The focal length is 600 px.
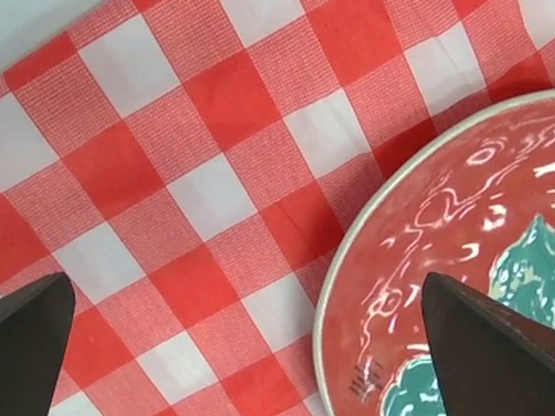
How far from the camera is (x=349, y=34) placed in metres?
0.245

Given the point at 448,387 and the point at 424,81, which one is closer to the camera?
the point at 448,387

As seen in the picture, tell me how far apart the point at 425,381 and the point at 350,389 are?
0.044 m

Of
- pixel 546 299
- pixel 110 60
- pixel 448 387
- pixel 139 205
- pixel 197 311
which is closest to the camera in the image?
pixel 448 387

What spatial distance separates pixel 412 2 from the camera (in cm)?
24.1

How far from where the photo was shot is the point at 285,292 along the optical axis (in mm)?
278

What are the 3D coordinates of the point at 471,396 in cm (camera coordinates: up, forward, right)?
(-3.7, 11.7, 3.8)

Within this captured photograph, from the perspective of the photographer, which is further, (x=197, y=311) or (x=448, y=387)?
(x=197, y=311)

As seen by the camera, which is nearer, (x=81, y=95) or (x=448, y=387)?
(x=448, y=387)

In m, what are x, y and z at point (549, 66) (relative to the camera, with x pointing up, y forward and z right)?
(0.062, 0.269, 0.120)

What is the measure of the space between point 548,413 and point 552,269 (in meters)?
0.230

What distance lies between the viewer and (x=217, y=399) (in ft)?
0.949

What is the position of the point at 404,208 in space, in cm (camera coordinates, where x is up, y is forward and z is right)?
(0.0, 26.1, 5.4)

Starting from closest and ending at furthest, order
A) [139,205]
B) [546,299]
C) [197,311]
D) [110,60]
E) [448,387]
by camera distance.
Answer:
[448,387] < [110,60] < [139,205] < [197,311] < [546,299]

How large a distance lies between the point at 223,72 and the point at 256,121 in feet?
0.080

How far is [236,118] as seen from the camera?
24.9cm

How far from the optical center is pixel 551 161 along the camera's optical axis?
0.903 feet

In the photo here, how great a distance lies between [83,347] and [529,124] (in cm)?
22.0

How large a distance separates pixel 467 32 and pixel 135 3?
0.136 m

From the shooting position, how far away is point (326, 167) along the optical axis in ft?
0.863

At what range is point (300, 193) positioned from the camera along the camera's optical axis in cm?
26.5

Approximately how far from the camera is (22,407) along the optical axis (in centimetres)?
11.6

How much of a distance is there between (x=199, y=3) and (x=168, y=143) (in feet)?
0.185
